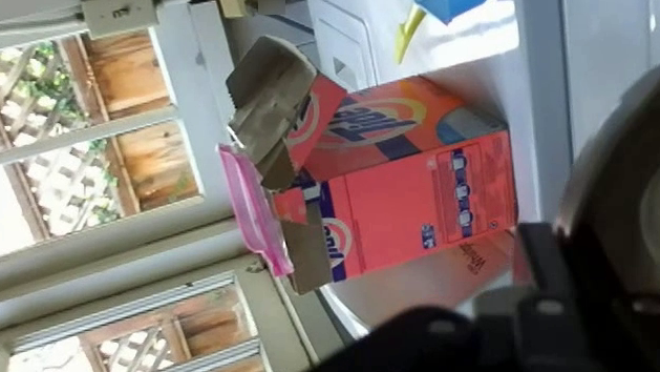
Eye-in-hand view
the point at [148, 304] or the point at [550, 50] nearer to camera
the point at [550, 50]
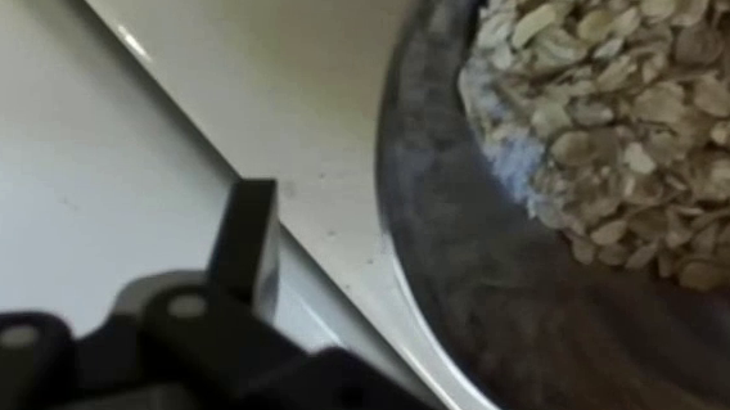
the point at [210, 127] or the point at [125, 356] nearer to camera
the point at [125, 356]
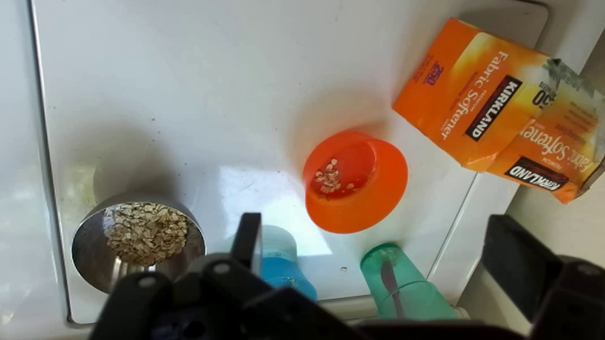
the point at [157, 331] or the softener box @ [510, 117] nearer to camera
the point at [157, 331]
